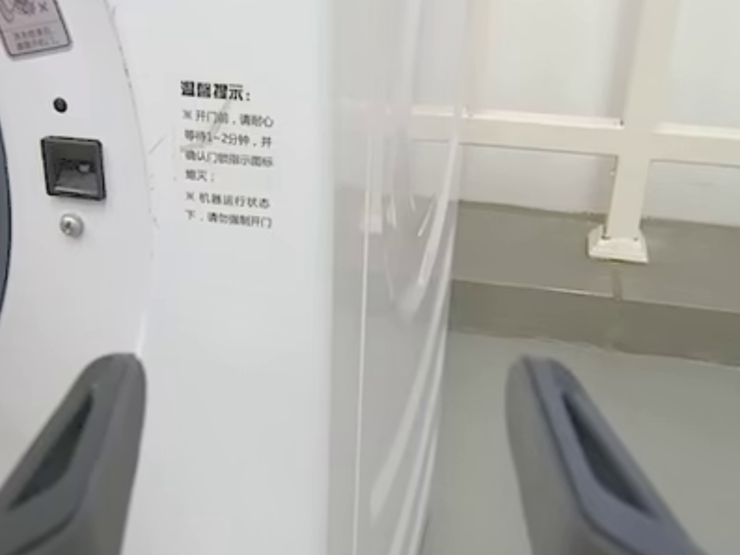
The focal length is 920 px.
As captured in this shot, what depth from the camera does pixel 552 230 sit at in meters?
1.189

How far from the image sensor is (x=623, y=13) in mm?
1061

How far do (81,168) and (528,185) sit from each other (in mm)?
927

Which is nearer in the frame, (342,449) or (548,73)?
(342,449)

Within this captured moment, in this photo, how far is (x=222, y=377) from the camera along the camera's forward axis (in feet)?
1.035

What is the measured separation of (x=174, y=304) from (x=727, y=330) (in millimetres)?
881

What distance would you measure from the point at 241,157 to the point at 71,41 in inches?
2.84

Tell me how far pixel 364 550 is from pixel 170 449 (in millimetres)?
113

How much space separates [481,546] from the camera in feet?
2.620

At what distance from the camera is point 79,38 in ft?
0.946

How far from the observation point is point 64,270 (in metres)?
0.332

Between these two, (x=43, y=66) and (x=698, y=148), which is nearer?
(x=43, y=66)

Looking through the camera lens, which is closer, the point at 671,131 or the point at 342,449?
the point at 342,449

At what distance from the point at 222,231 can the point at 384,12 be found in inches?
3.67

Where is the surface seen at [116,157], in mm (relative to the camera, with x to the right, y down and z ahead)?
(-87, -41, 305)

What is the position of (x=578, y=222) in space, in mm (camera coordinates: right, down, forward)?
(264, -73, 1204)

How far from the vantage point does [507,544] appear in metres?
0.797

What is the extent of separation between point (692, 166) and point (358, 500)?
0.940 m

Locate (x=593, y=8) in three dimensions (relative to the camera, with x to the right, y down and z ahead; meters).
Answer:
(0.255, -0.312, 1.065)

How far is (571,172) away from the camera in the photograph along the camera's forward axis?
116.6 cm

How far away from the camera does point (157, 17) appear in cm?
26.2
